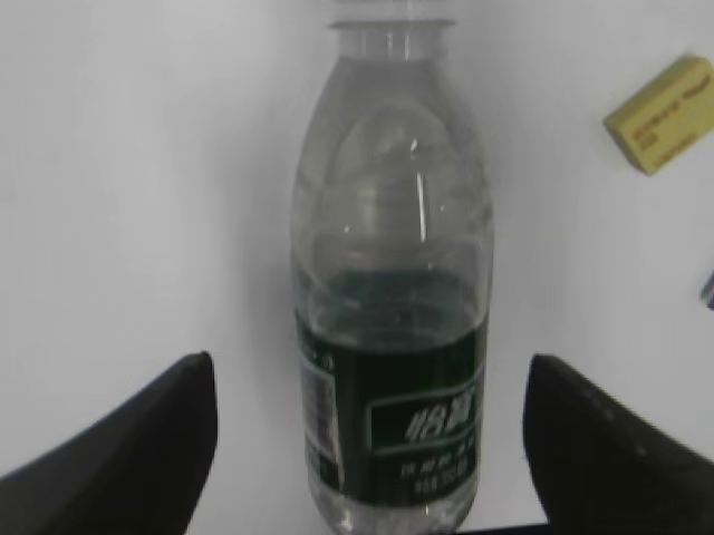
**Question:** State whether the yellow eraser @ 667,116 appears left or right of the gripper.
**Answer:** I'd say right.

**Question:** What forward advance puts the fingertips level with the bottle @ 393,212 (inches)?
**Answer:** 1.1 inches.

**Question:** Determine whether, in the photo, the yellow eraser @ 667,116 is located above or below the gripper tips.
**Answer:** The yellow eraser @ 667,116 appears above the gripper tips in the photo.

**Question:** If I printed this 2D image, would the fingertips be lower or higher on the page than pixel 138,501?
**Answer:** In the 2D image, the fingertips appear higher than pixel 138,501.

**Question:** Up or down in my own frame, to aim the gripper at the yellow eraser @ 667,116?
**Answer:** Go up.

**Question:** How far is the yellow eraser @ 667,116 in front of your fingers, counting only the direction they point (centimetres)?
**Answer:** Looks like 7.5 centimetres.

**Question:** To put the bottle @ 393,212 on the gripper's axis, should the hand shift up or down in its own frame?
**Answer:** Shift up.

